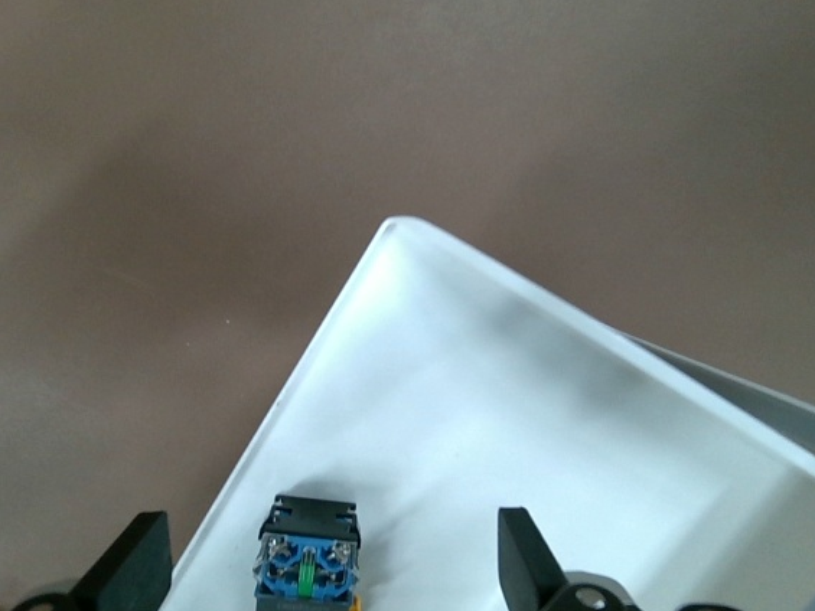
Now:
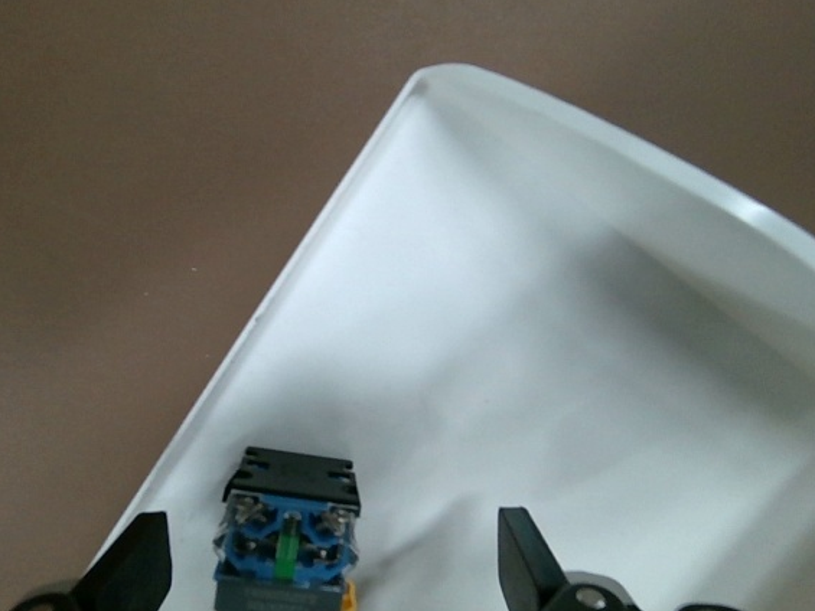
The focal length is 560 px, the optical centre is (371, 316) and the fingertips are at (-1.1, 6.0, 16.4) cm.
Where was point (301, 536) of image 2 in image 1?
[316, 565]
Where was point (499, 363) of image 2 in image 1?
[465, 427]
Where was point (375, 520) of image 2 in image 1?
[372, 550]
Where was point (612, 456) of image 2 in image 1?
[559, 494]
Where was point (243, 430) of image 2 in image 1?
[272, 482]
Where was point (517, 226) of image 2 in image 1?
[471, 327]
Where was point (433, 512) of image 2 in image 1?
[416, 543]
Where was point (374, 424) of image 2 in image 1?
[370, 477]
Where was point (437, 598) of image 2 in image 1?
[423, 608]
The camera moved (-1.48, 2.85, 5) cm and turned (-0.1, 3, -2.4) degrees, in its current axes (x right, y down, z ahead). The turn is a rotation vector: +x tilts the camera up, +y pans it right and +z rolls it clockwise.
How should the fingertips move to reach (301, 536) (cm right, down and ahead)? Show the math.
In image 1: (316, 565)
Lens distortion: small
Corrected for the turn = (316, 565) rotated by (0.1, -3, 2.4) degrees = (276, 562)
Parallax in y = 562 - 536 = 26 px
Pixels from centre = 562 - 316 = 246 px
Depth = (focal length * move down - pixels from centre * move ahead) / parallax = (560 * 2.85 - 246 * 5) / 26 = (1596 - 1230) / 26 = 366 / 26 = 14.1 cm
Right of the camera = (x - centre x) * depth / focal length = (301 - 371) * 14.1 / 560 = -1.8 cm
Down from the camera = (y - centre y) * depth / focal length = (536 - 316) * 14.1 / 560 = 5.5 cm
From the fingertips = (right, down, depth) - fingertips = (-1.8, 5.5, 14.1) - (-1.1, 6.0, 16.4) = (-0.7, -0.5, -2.3) cm
Would closing now pinch that exact spot? yes
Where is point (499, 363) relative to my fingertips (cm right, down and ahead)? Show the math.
In image 1: (465, 427)
Lens distortion: small
Corrected for the turn = (465, 427) rotated by (0.1, -3, 2.4) degrees = (430, 428)
Parallax in x = 430 - 499 = -69 px
Pixels from centre = 430 - 371 = 59 px
Depth = (focal length * move right - pixels from centre * move ahead) / parallax = (560 * (-1.48) - 59 * 5) / (-69) = (-828.8 - 295) / (-69) = -1123.8 / (-69) = 16.3 cm
Right of the camera = (x - centre x) * depth / focal length = (499 - 371) * 16.3 / 560 = 3.7 cm
Down from the camera = (y - centre y) * depth / focal length = (363 - 316) * 16.3 / 560 = 1.4 cm
From the fingertips = (right, down, depth) - fingertips = (3.7, 1.4, 16.3) - (-1.1, 6.0, 16.4) = (4.8, -4.6, -0.1) cm
Would closing now pinch that exact spot? no
